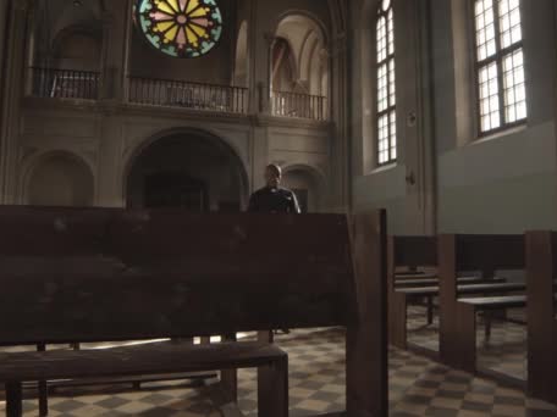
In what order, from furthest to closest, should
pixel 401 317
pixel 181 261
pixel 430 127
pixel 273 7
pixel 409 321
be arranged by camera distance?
pixel 273 7
pixel 430 127
pixel 409 321
pixel 401 317
pixel 181 261

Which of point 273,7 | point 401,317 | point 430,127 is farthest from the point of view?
point 273,7

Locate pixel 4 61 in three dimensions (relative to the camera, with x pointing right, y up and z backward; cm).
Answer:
(-608, 326, -1076)

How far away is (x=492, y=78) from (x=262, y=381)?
27.8ft

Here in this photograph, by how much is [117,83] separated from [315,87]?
826 centimetres

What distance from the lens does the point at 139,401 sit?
3.16 m

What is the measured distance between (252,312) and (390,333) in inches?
146

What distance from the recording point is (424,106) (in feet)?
32.9

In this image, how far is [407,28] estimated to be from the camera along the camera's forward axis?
10.6 m

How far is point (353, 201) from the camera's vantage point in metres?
13.2

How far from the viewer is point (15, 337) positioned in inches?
61.1

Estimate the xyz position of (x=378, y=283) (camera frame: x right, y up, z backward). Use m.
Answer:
(0.40, -0.30, -1.90)

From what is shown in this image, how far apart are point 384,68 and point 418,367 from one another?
31.5 ft

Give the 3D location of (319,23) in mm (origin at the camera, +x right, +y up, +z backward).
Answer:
(1203, 5434, -14057)

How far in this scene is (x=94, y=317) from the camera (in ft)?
5.34

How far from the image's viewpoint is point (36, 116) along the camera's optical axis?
1161cm

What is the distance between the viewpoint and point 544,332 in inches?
131

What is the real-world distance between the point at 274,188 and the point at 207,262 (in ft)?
11.8

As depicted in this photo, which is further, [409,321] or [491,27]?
[491,27]

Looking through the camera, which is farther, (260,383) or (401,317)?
(401,317)

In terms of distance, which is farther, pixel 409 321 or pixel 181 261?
pixel 409 321

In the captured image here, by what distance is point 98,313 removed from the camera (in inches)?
64.3

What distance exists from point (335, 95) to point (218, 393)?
1160cm
